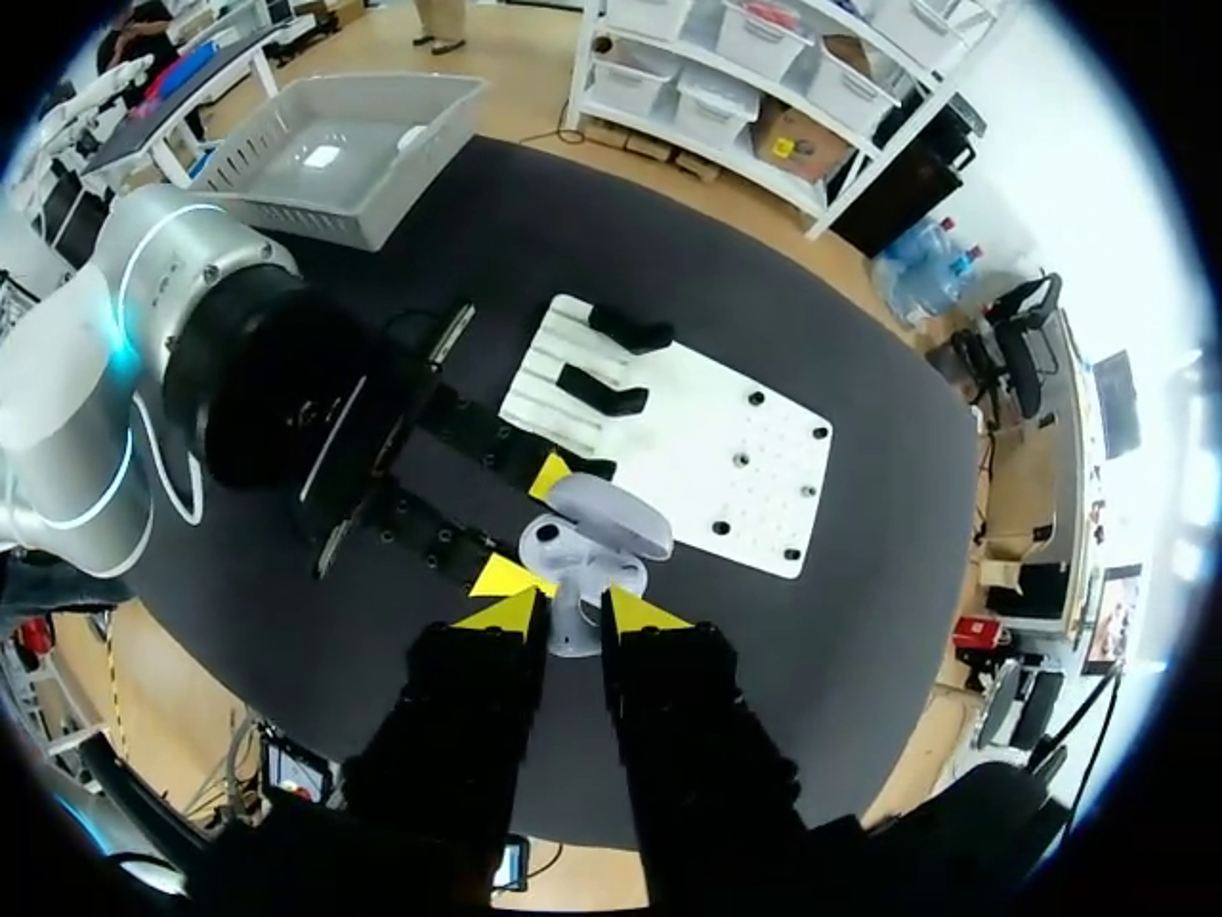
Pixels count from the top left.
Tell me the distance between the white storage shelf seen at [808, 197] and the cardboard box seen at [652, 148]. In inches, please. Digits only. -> 27.1
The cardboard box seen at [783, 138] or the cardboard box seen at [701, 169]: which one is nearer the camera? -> cardboard box seen at [783, 138]
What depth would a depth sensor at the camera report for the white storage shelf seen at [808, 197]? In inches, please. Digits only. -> 50.1
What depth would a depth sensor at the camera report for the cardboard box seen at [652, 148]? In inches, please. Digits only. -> 52.0
